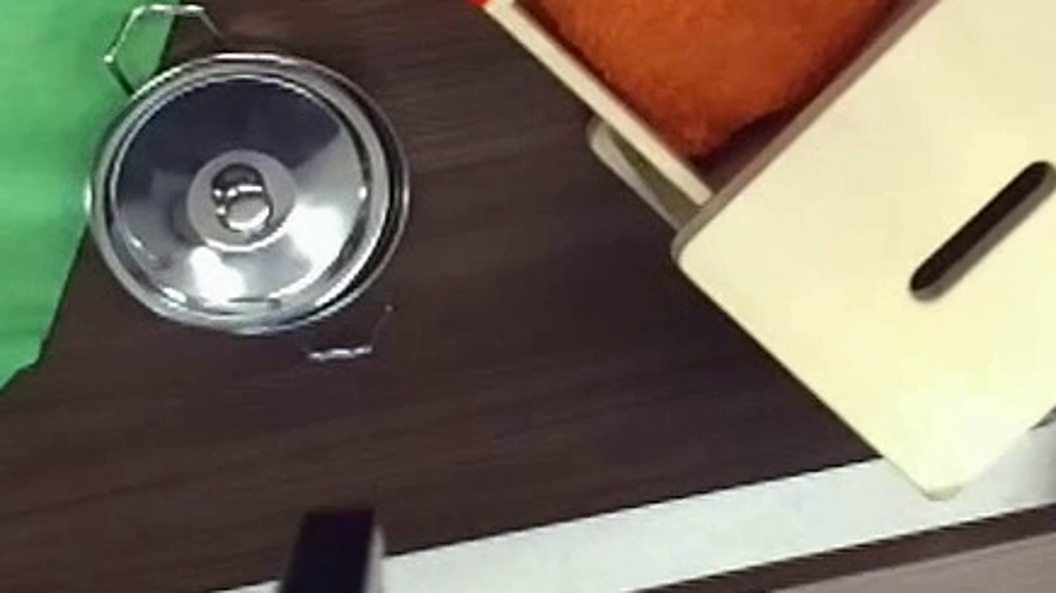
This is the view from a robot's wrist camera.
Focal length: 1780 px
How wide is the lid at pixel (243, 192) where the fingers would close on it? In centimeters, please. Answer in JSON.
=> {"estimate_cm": 9.9}
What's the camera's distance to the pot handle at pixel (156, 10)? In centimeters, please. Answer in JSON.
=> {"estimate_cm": 57.2}
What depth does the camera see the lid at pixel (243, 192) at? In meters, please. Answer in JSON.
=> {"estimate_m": 0.576}
